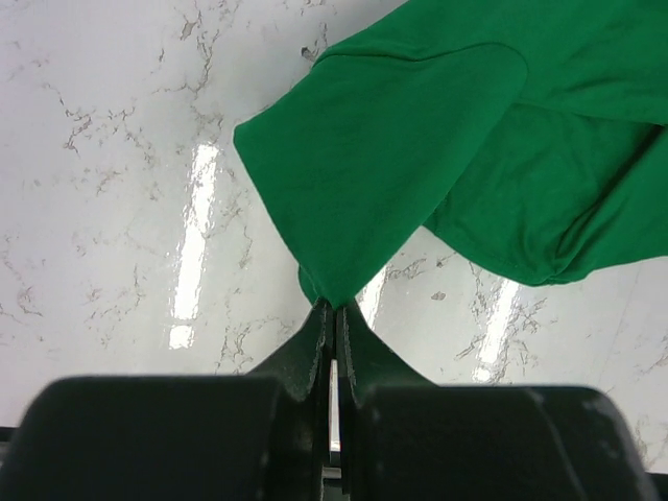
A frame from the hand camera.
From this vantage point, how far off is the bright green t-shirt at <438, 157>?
About 8.2 in.

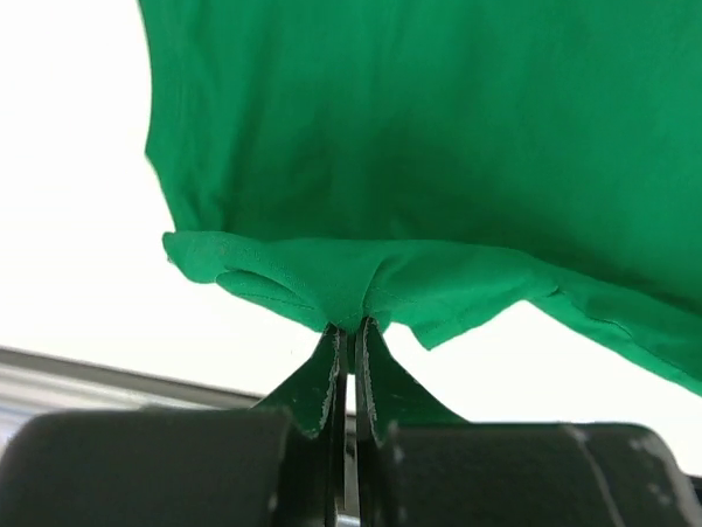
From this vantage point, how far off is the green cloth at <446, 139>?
About 10.3 in.

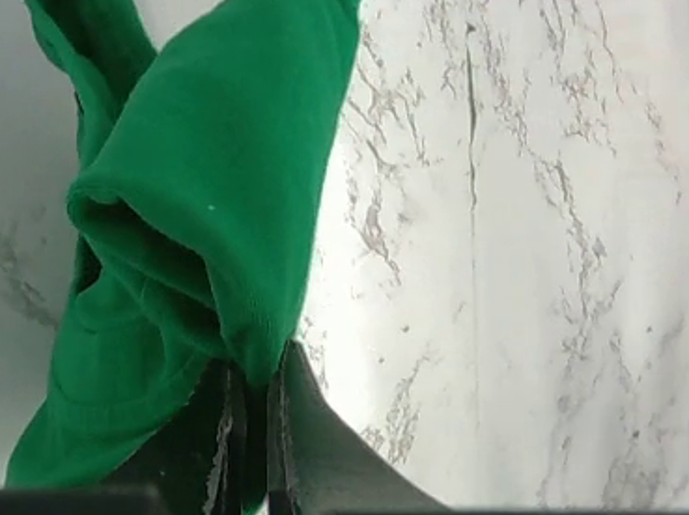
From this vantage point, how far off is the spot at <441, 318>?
About 16.7 in.

